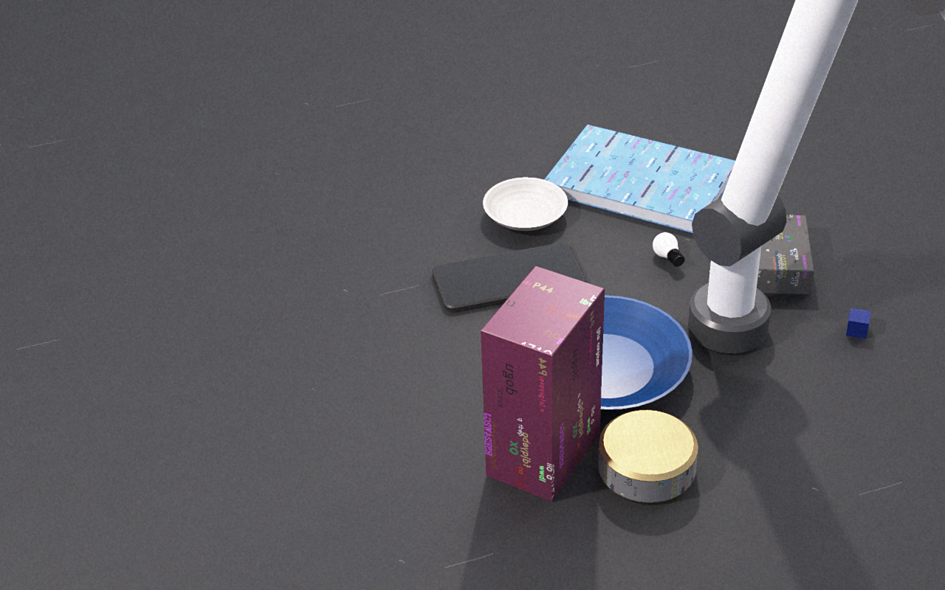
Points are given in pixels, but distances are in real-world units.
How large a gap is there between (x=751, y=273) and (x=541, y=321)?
270mm

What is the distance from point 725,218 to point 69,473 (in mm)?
624

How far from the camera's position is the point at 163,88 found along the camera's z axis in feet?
5.899

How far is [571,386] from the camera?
121.4 cm

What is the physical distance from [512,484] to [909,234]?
21.34 inches

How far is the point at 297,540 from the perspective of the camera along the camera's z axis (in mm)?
1237

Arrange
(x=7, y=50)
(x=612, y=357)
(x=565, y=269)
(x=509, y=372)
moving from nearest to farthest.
(x=509, y=372), (x=612, y=357), (x=565, y=269), (x=7, y=50)

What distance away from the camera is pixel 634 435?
1.270m

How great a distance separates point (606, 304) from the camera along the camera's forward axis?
1428mm

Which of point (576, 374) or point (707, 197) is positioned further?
point (707, 197)

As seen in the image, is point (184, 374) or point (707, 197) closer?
point (184, 374)

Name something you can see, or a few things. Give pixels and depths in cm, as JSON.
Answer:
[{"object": "phone", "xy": [499, 275], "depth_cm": 148.6}, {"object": "cube", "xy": [858, 323], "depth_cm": 139.9}]

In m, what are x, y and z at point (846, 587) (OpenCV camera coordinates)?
(0.300, 0.235, 1.181)

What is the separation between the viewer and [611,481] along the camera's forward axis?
1.257 m

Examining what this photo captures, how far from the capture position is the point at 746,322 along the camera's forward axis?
1378 mm

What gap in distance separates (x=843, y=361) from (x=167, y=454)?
63.2 centimetres

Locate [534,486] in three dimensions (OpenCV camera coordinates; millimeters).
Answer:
(53, 164, 1259)

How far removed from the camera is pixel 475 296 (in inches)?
57.54
